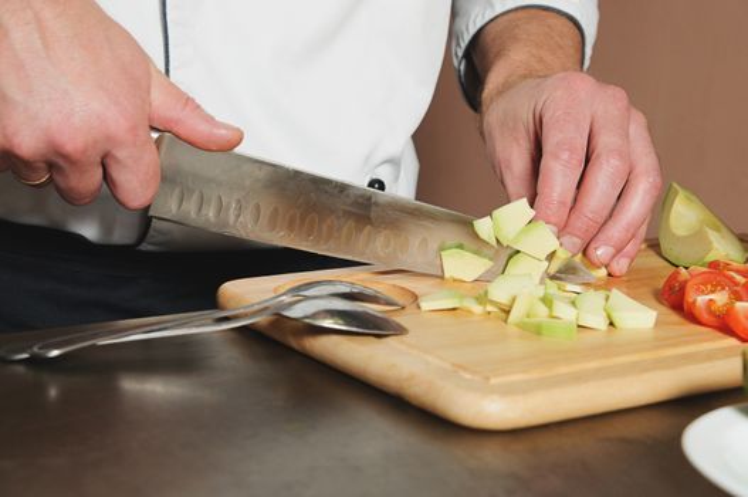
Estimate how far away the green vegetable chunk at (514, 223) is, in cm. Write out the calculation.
Opposite edges: (527, 199), (494, 234)
Physical span: about 2.6 cm
Apparent span = sqrt((527 - 494)^2 + (234 - 199)^2) = 48 px
Focal length: about 1790 px
Distance from the camera = focal length * physical span / apparent span = 1790 * 2.6 / 48 = 97.0 cm
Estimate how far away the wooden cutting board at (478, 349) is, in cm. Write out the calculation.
Opposite edges: (221, 307), (670, 270)
Physical span: about 19.8 cm
Apparent span = sqrt((670 - 221)^2 + (307 - 270)^2) = 451 px
Distance from the camera = focal length * physical span / apparent span = 1790 * 19.8 / 451 = 78.6 cm
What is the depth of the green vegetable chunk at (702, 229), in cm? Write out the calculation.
Opposite edges: (668, 186), (746, 260)
Physical span: about 6.2 cm
Apparent span = sqrt((746 - 668)^2 + (260 - 186)^2) = 108 px
Distance from the camera = focal length * physical span / apparent span = 1790 * 6.2 / 108 = 102.8 cm
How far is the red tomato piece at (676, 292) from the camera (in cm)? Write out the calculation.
Opposite edges: (682, 267), (673, 310)
Physical span: about 2.2 cm
Apparent span = sqrt((682 - 673)^2 + (310 - 267)^2) = 44 px
Distance from the camera = focal length * physical span / apparent span = 1790 * 2.2 / 44 = 89.5 cm
